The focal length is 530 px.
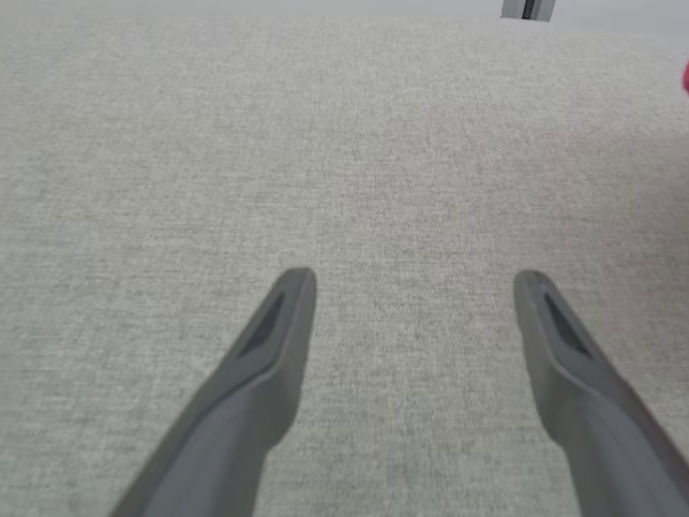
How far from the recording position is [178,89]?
0.264m

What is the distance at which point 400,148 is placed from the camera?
0.224 metres

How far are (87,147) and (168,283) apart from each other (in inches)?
3.47

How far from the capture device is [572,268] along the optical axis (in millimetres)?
173

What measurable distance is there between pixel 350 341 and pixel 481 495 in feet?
0.182

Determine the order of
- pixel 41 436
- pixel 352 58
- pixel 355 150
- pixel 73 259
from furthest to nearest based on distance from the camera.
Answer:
pixel 352 58
pixel 355 150
pixel 73 259
pixel 41 436

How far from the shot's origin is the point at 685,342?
0.152m

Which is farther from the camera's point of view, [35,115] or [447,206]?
[35,115]

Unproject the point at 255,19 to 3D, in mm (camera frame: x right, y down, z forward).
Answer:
(-55, -151, 341)

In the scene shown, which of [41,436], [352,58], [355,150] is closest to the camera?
[41,436]

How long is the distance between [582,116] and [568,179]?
60mm

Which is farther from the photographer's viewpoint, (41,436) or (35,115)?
(35,115)

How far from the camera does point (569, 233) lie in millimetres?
184

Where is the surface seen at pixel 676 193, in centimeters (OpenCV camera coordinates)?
(13.9, -2.7, 20.0)

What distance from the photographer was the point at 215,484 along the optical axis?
6.7 cm

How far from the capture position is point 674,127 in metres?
0.236

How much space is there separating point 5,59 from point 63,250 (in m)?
0.164

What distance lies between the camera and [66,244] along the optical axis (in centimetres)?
18.7

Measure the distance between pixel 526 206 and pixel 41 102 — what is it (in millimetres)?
219

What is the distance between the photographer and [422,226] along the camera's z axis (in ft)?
0.619

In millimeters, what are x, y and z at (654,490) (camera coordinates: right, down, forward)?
(36, 27, 56)

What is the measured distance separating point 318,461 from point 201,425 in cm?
7.1

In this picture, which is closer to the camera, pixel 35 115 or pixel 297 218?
pixel 297 218
